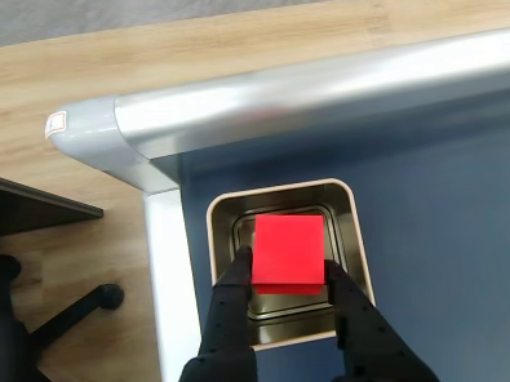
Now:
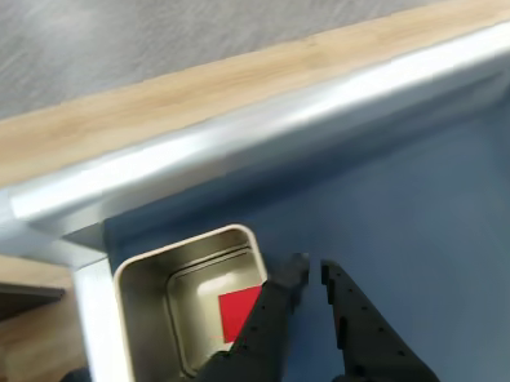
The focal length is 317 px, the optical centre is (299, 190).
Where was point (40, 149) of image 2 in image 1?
[92, 72]
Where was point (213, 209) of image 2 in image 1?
[284, 160]
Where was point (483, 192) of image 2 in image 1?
out of view
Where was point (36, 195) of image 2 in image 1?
[138, 112]
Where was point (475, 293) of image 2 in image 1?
out of view
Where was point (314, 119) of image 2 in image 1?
[424, 81]
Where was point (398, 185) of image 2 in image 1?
[480, 169]
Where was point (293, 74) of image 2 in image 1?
[351, 34]
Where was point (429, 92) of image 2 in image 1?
out of view
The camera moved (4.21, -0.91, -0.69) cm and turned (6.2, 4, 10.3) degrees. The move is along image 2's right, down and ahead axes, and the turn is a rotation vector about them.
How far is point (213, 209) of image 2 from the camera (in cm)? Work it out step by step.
In image 1: (284, 160)
Lens distortion: small
Corrected for the turn = (284, 160) rotated by (-6.2, -4, -10.3) degrees = (260, 199)
Parallax in x = 260 − 213 = 47 px
Pixels from centre = 260 − 299 = -39 px
Depth = (focal length × move right − pixels from centre × move ahead) / parallax = (317 × 4.21 − (-39) × (-0.69)) / 47 = (1334.57 − 26.91) / 47 = 1307.66 / 47 = 27.8 cm
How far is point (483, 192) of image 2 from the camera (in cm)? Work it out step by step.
In image 1: out of view, so can't triangulate
Depth by eye ≈ 29.1 cm
